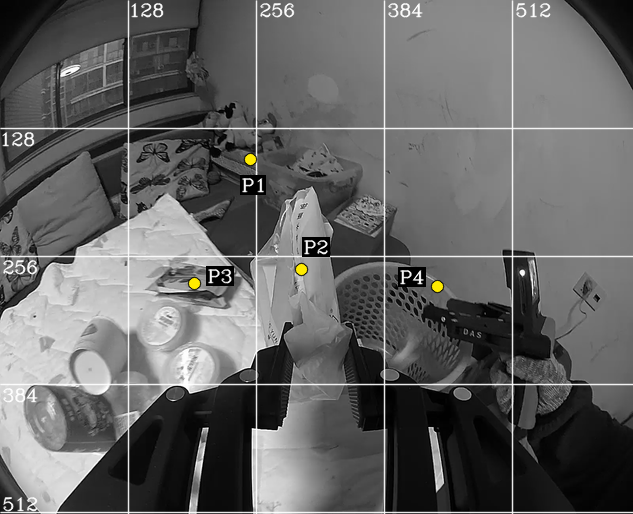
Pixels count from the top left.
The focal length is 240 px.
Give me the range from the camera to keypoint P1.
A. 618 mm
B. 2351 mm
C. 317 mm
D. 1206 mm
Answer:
D
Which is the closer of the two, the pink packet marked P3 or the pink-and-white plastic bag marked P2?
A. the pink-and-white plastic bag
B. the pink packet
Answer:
A
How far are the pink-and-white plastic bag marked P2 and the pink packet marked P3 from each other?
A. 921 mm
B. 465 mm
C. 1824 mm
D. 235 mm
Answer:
D
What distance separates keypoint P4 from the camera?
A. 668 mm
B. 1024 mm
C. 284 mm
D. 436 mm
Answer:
D
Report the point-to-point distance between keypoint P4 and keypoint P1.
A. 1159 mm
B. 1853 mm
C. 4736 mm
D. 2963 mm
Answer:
A
